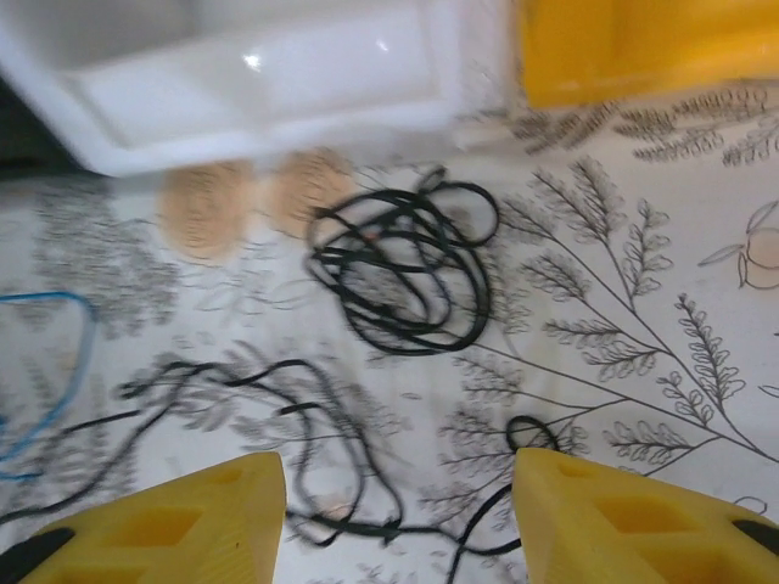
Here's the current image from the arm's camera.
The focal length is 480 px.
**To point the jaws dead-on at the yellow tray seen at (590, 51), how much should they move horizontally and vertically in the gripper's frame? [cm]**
3.3 centimetres to the right, then 7.5 centimetres up

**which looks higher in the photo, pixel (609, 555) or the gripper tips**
The gripper tips

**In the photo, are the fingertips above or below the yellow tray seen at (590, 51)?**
Below

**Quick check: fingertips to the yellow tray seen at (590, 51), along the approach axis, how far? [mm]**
About 21 millimetres

